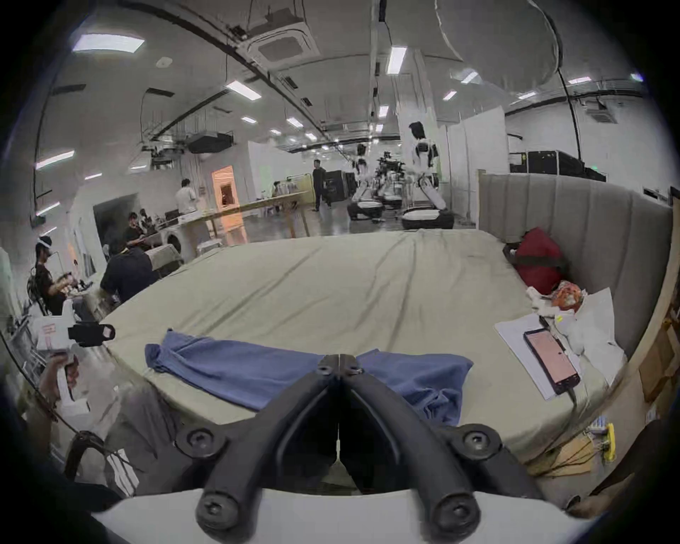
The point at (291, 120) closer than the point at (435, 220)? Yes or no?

No

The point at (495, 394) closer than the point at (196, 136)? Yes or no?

Yes

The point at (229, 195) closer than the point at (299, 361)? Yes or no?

No

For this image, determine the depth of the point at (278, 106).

Around 5.91 metres

